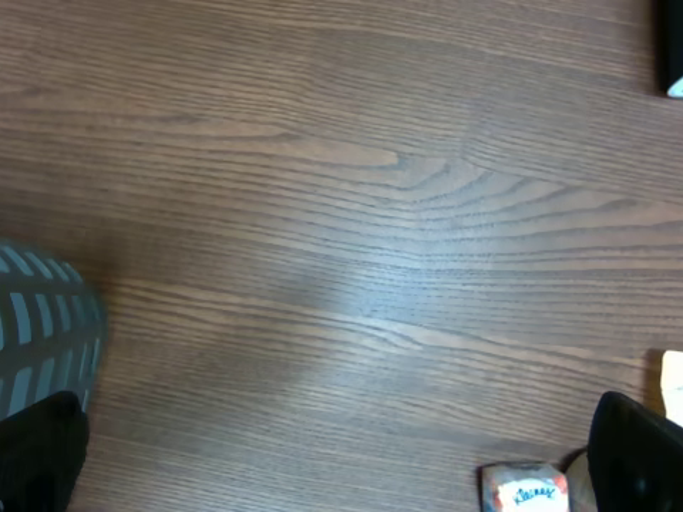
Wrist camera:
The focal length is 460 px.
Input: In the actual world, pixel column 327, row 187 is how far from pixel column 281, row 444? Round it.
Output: 19 cm.
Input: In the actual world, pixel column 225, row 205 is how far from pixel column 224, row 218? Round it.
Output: 1 cm.
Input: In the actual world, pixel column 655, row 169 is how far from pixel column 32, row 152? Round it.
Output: 47 cm.
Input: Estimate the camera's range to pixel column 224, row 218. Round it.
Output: 33 cm.
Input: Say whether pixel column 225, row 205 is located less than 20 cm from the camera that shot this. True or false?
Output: False.
